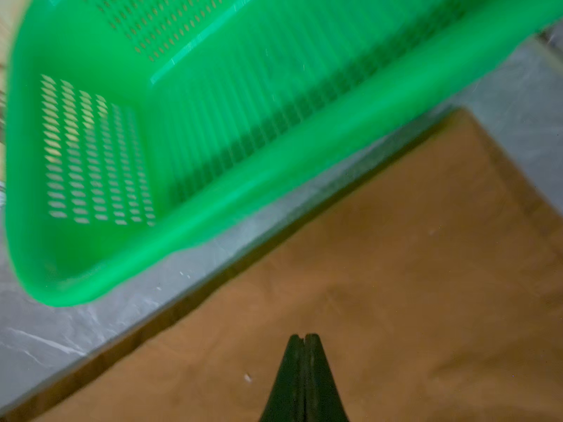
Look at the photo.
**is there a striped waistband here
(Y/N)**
N.

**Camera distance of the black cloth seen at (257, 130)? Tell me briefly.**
There isn't a black cloth in this view.

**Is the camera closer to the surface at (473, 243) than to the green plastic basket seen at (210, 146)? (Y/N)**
Y.

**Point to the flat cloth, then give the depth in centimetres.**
(393, 292), 16 centimetres

